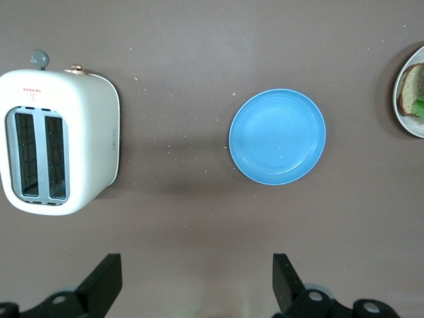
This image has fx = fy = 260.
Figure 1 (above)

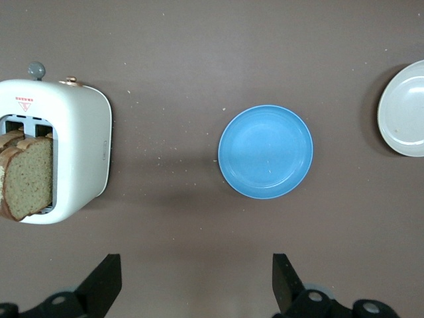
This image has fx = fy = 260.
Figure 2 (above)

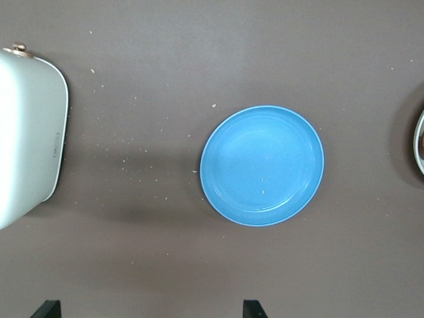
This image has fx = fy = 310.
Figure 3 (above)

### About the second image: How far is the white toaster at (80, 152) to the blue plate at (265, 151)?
0.35 metres

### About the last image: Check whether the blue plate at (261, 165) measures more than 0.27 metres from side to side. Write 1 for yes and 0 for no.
0

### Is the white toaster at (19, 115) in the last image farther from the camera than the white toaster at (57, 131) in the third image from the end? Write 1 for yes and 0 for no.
0

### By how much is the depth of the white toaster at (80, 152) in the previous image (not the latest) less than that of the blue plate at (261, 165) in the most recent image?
0.11 metres

